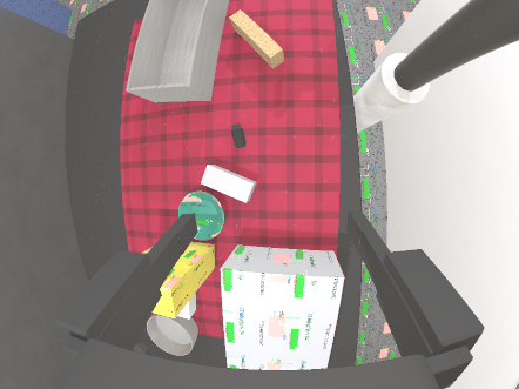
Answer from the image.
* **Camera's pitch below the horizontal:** 79°
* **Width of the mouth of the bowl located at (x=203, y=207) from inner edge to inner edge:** 7.7 centimetres
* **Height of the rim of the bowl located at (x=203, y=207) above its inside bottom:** 1.8 centimetres
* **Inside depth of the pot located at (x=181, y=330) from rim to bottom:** 3.5 centimetres
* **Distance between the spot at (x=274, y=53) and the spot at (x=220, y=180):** 20.4 centimetres
